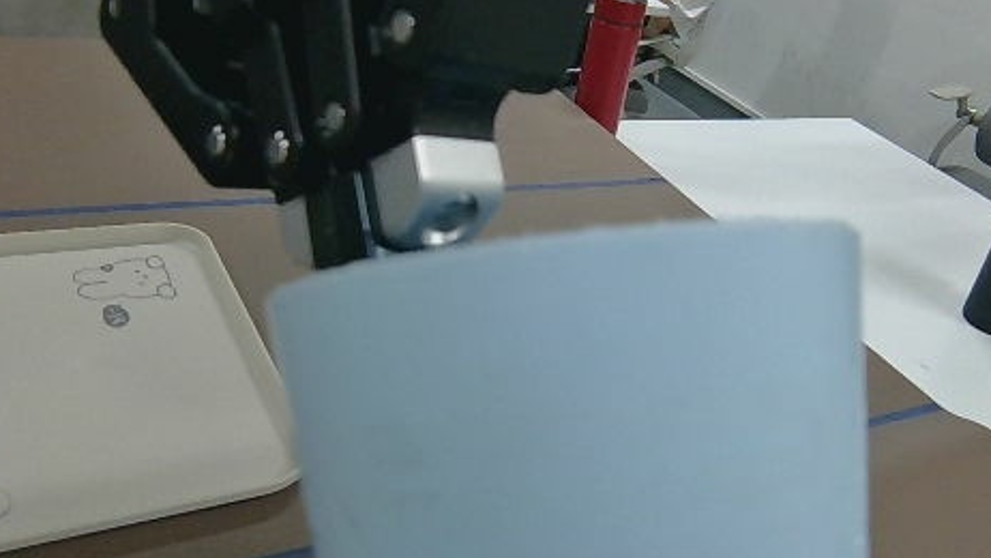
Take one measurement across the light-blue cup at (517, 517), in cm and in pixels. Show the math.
Physical size ≈ 7.3 cm
Edges: (312, 522), (865, 510)
Apparent size = sqrt((865 - 312)^2 + (522 - 510)^2) = 553 px
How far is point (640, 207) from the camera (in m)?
0.998
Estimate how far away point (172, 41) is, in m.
0.192
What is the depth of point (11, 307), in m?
0.663
